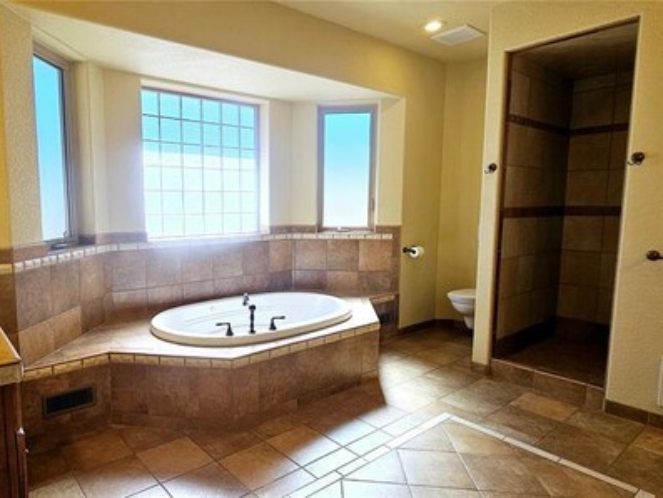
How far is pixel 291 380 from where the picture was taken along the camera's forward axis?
2.52m

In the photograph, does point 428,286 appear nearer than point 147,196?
No

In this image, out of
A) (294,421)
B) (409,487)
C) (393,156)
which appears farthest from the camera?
(393,156)

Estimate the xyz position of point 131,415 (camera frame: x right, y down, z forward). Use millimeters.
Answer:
(-1101, 912, 2206)

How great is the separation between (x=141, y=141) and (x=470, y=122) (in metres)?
2.87

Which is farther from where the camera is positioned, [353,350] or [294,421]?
[353,350]

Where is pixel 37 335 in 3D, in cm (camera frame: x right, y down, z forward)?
(-153, 45, 201)

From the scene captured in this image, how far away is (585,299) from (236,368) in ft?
9.93

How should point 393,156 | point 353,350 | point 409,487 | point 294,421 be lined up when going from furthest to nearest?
point 393,156 > point 353,350 > point 294,421 > point 409,487

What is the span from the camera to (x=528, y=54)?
3090 mm

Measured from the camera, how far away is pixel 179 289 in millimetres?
3159

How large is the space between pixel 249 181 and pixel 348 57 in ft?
4.11

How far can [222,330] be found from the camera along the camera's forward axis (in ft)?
10.4

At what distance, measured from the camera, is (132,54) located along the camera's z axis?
7.90 feet

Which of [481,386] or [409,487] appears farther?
[481,386]

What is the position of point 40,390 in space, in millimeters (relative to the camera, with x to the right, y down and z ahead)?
(-1453, 709, 1935)

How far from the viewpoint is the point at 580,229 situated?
389 centimetres

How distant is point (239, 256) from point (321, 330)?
1127 millimetres

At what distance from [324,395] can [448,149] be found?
2587 mm

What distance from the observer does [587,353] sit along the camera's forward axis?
3.56m

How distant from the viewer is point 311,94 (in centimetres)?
354

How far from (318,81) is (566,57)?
5.41ft

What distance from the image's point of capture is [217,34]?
8.06 feet
